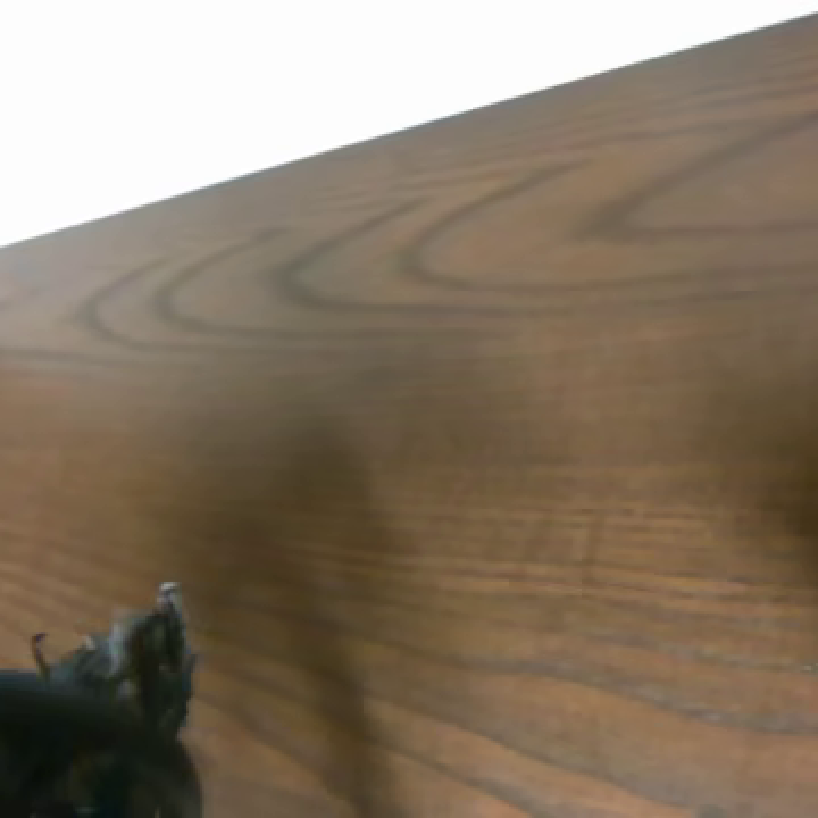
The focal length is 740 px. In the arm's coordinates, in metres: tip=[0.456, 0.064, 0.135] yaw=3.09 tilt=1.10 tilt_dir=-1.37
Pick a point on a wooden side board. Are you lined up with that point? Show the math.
Wooden side board: at (491, 389)
Spot straight below the gripper: (736, 804)
Gap right in the image ≈ -0.073 m
Gap up in the image ≈ 0.159 m
Image right, in the arm's axes = (cos(yaw), sin(yaw)) = (cos(3.09), sin(3.09)) = (-0.999, 0.052)
Image up, in the arm's axes = (-sin(yaw), cos(yaw)) = (-0.052, -0.999)
Move = gap right × image right + gap up × image up = -0.073 × (-0.999, 0.052) + 0.159 × (-0.052, -0.999) = (0.065, -0.163) m
New position = tip + move = (0.456, 0.064) + (0.065, -0.163) = (0.521, -0.099) m
Distance to move = √(0.065² + (-0.163)²) = 0.175 m
Lined up (within 0.02 m)? 0.175 ≥ 0.02, so no
